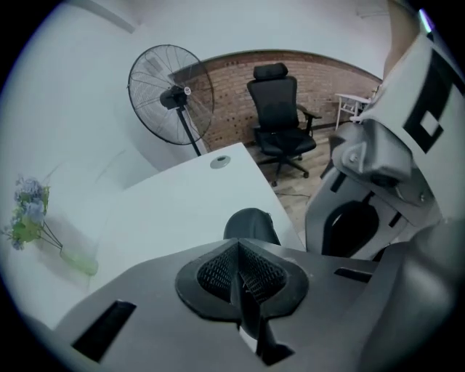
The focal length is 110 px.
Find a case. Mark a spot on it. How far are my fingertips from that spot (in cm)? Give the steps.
Where the fingertips would meet: at (243, 235), depth ≈ 11.0 cm
Case: at (251, 224), depth ≈ 13.7 cm
Ahead = object depth − fingertip depth = 13.7 − 11.0 = 2.7 cm
Right of the fingertips ≈ 1.2 cm
Down from the fingertips ≈ -0.3 cm
Distance = √(ahead² + right² + down²) = √(2.7² + 1.2² + (-0.3)²) = 3.0 cm
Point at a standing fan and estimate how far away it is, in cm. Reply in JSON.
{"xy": [171, 99], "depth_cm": 59.8}
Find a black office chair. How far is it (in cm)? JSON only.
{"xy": [280, 117], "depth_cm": 100.1}
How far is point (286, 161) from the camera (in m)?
1.133
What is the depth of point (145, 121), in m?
0.453
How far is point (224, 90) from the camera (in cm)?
122.4
